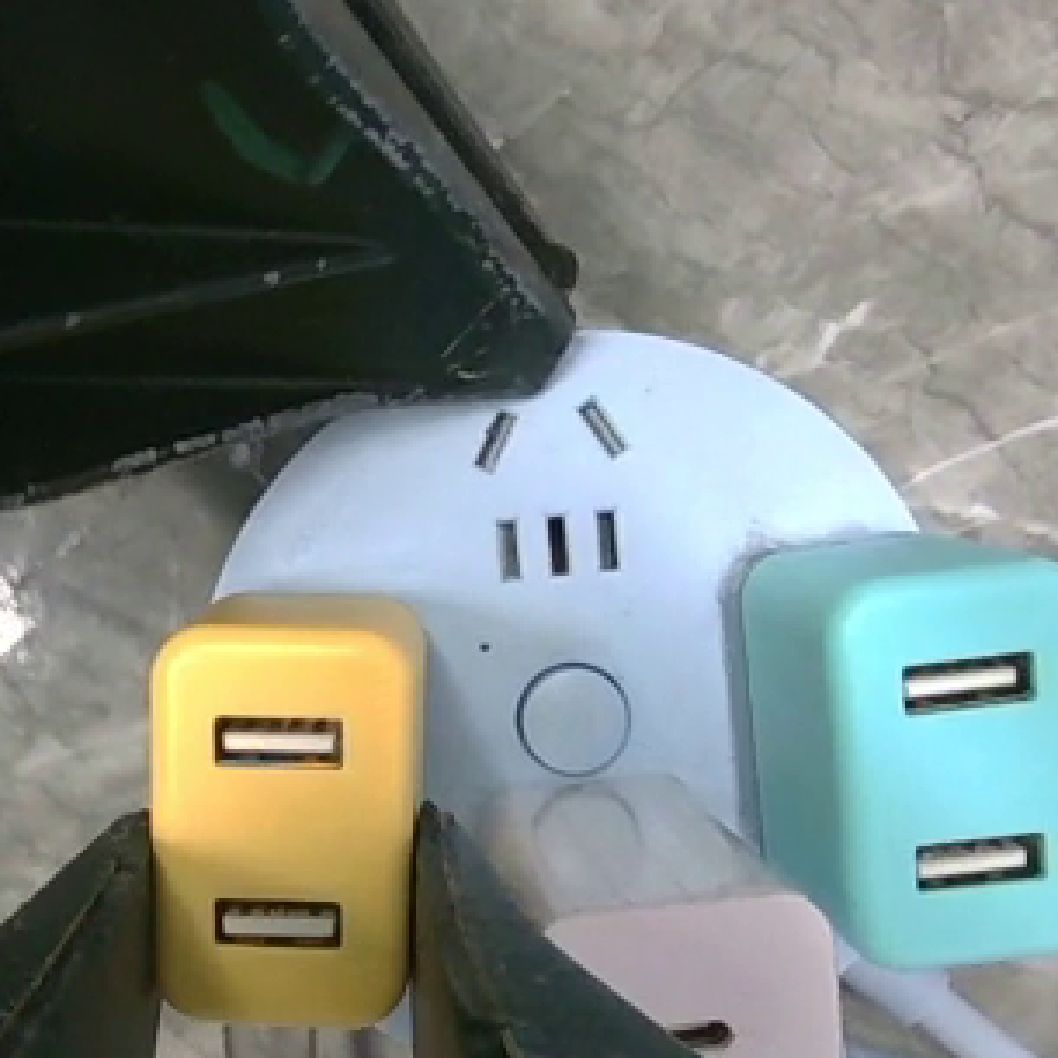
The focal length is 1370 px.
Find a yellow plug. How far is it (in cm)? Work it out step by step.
Position in the image: (282, 792)
Endpoints: (150, 811), (417, 811)
Size in the image = 417 - 150 = 267 px
True size ≈ 2.6 cm
Distance = focal length * true size / size in the image = 1370 * 2.6 / 267 = 13.3 cm
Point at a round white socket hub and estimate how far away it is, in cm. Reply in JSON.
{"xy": [653, 445], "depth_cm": 17.2}
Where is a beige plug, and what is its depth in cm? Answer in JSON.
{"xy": [688, 948], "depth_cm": 12.5}
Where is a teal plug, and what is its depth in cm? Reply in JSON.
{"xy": [920, 751], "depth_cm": 13.2}
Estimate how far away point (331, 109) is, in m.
0.121
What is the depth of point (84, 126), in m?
0.116
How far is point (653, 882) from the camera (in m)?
0.133
